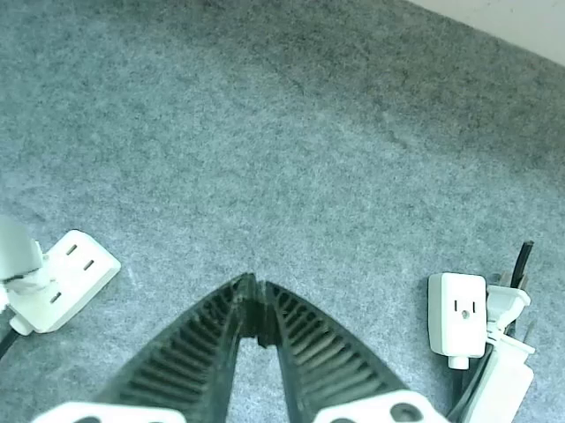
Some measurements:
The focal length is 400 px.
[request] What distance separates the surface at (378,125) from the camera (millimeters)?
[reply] 278 mm
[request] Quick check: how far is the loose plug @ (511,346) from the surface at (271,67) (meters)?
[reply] 0.233 m
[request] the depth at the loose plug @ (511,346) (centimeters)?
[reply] 23.8 cm
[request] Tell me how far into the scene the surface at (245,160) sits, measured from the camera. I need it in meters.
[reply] 0.254 m
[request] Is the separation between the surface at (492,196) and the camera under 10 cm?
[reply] No
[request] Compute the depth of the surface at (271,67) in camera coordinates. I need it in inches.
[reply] 10.7 in
